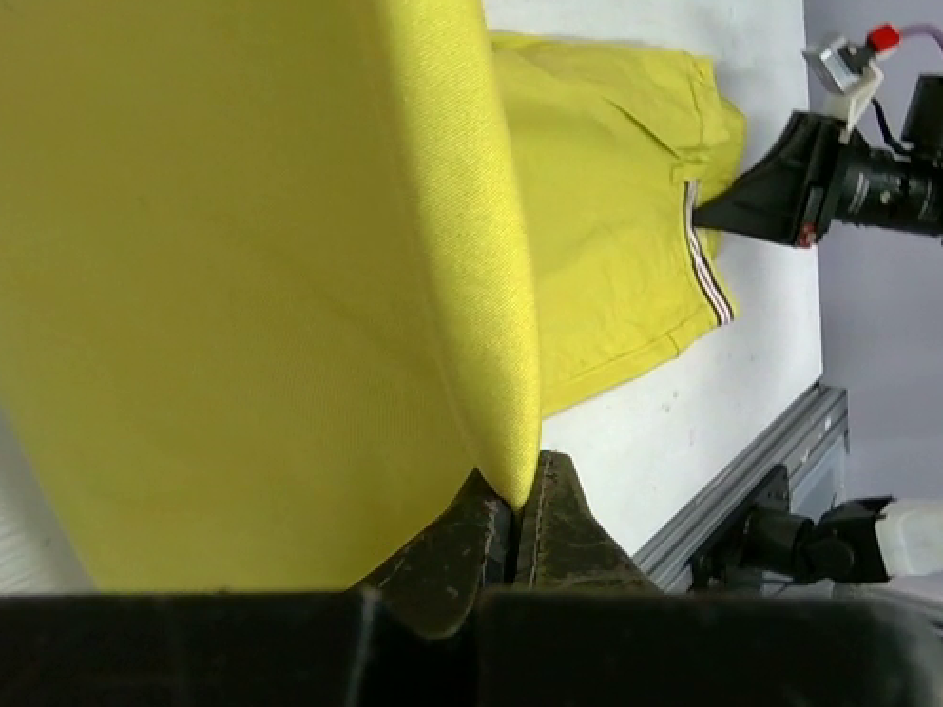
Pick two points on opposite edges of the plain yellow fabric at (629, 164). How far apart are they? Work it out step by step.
Actual size ≈ 23.0 cm
Edges: (612, 43), (657, 363)
Size in the image = √((657 − 612)² + (363 − 43)²) = 323 px
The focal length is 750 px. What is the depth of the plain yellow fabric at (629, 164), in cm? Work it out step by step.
Distance = focal length × actual size ÷ size in the image = 750 × 23.0 ÷ 323 = 53.4 cm
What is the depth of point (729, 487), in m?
0.736
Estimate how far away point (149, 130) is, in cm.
17.3
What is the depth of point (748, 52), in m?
0.684
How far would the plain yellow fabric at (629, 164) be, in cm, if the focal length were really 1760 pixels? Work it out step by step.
Distance = focal length × actual size ÷ size in the image = 1760 × 23.0 ÷ 323 = 125.3 cm
